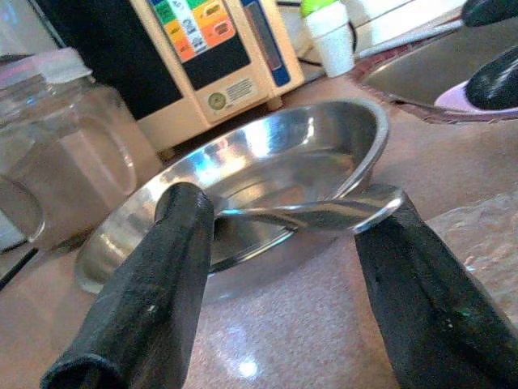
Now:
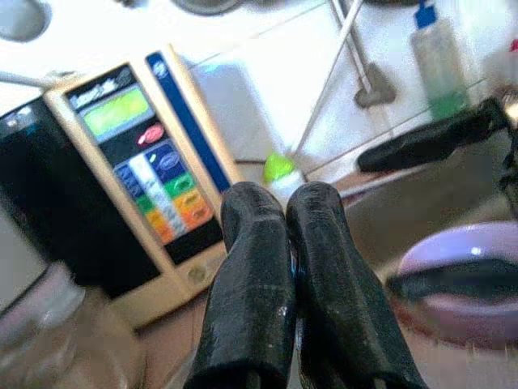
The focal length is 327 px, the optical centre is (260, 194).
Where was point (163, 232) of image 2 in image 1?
[183, 48]
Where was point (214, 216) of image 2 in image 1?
[237, 34]
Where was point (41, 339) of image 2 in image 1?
[47, 98]
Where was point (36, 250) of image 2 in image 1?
[52, 37]
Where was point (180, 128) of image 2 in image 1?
out of view
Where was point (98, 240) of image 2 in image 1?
[119, 51]
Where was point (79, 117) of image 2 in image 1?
out of view
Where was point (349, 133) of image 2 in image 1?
out of view
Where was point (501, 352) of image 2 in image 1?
out of view
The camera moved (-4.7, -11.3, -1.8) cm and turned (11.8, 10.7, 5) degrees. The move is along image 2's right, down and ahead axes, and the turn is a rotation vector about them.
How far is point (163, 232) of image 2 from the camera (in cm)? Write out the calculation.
Same point in image 1: (183, 48)
Lens distortion: small
Corrected for the turn = (183, 48) rotated by (-11.8, -10.7, -5) degrees = (112, 126)
Disparity in y = 126 - 232 = -106 px
Pixels from centre = 126 - 194 = -68 px
Depth = (focal length * move down - pixels from centre * move ahead) / disparity = (327 * (-11.3) - (-68) * (-1.8)) / (-106) = (-3695.1 - 122.4) / (-106) = -3817.5 / (-106) = 36.0 cm
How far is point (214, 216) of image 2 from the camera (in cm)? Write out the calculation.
Same point in image 1: (237, 34)
Lens distortion: small
Corrected for the turn = (237, 34) rotated by (-11.8, -10.7, -5) degrees = (167, 112)
Disparity in y = 112 - 216 = -104 px
Pixels from centre = 112 - 194 = -82 px
Depth = (focal length * move down - pixels from centre * move ahead) / disparity = (327 * (-11.3) - (-82) * (-1.8)) / (-104) = (-3695.1 - 147.6) / (-104) = -3842.7 / (-104) = 36.9 cm
